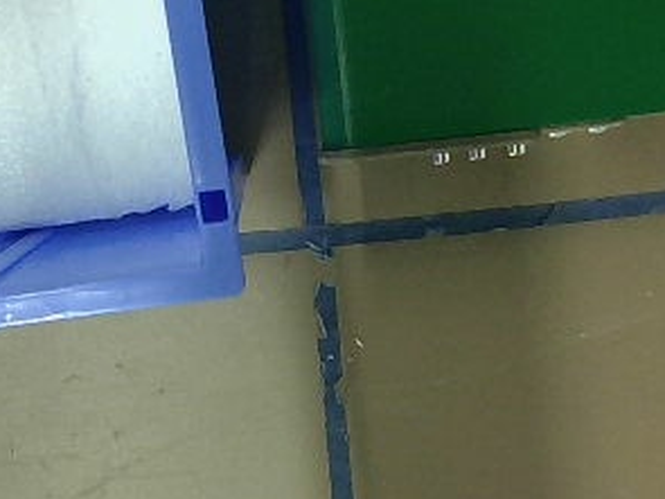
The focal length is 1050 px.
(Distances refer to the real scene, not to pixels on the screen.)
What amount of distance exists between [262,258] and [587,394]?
0.160 m

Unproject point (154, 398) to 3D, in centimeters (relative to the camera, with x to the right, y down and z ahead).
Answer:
(-8.2, 6.9, 47.7)

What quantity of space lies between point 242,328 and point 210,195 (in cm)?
15.7

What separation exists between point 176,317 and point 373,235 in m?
0.096

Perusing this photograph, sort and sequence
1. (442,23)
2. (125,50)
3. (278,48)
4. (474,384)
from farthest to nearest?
(474,384) > (278,48) > (125,50) > (442,23)

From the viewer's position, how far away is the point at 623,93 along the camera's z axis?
1.294 feet

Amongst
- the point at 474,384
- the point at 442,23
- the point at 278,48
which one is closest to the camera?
the point at 442,23

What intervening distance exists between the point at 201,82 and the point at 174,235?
97mm

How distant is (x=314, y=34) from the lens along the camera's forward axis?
0.391 meters

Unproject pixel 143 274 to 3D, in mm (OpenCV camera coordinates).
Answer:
(-61, 8, 333)

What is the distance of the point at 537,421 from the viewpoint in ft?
1.604

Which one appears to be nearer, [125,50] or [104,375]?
[125,50]

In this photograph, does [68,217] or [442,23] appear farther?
[68,217]

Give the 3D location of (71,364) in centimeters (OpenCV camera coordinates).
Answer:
(-12.0, 5.3, 47.3)

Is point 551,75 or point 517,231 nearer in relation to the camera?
point 551,75

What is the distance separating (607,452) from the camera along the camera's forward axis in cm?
49.3

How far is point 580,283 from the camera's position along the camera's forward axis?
0.480 metres

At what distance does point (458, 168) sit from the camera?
18.42 inches

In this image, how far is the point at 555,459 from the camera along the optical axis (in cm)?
49.3

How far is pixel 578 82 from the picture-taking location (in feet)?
1.289

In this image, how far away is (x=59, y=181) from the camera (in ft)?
1.401

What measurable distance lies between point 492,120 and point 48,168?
180 mm

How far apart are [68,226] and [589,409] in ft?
0.816
